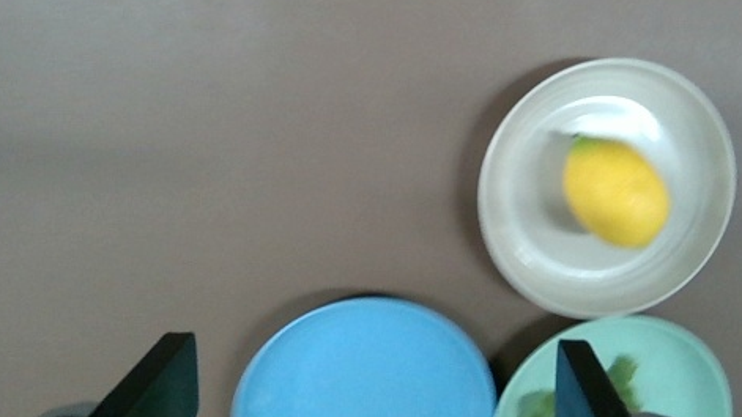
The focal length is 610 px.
| the lemon width estimate | 8 centimetres. |
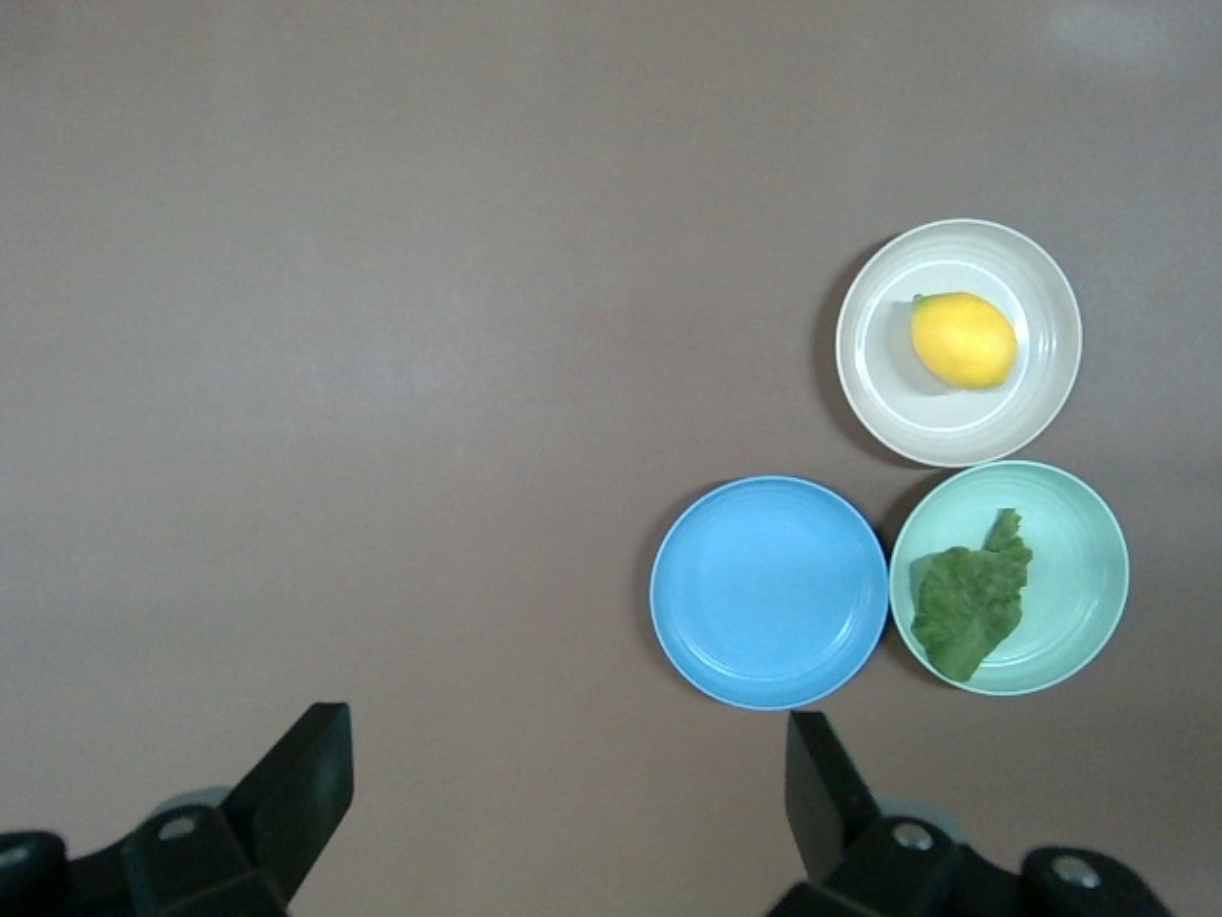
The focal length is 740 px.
| the mint-green plate width estimate | 20 centimetres. |
